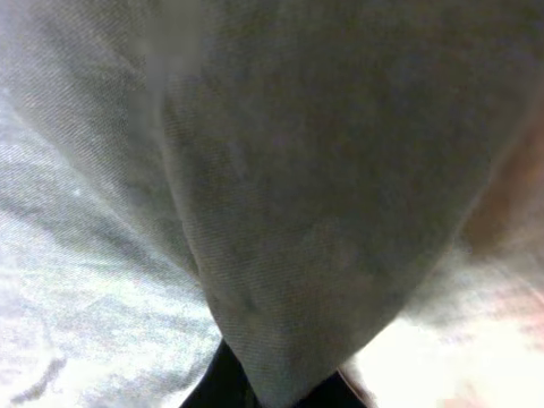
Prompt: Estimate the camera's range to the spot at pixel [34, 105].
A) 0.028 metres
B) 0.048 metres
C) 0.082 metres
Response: C

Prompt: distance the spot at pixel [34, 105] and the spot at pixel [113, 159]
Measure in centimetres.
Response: 2.1 centimetres

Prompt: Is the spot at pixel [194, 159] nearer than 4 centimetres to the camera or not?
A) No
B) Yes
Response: A

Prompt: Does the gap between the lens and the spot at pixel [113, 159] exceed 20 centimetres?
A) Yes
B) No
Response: B

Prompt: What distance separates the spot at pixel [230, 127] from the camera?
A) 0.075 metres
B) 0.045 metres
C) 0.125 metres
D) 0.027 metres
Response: A

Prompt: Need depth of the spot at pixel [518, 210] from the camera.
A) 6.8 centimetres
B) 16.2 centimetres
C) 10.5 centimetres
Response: A

